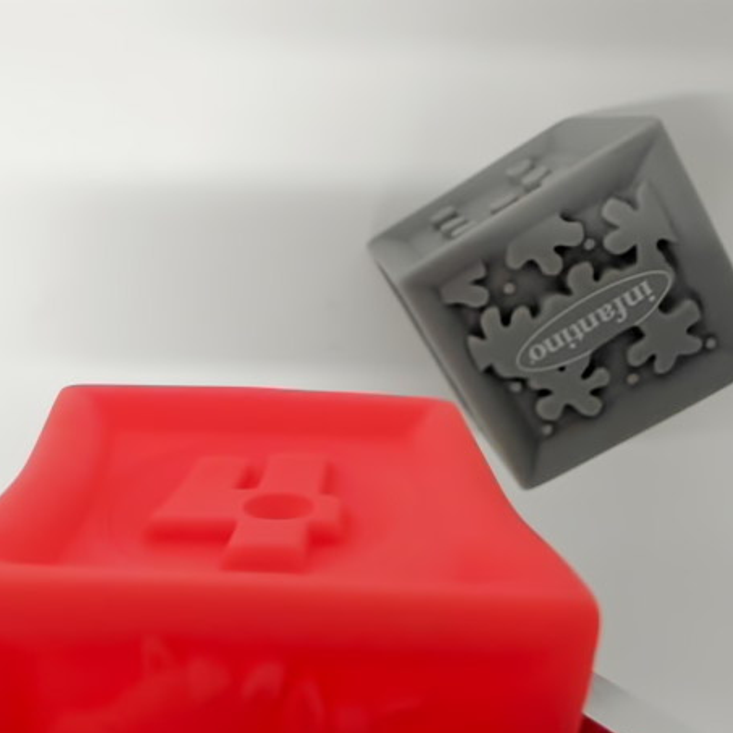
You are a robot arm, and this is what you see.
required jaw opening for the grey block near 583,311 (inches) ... 2
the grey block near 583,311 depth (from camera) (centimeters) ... 16
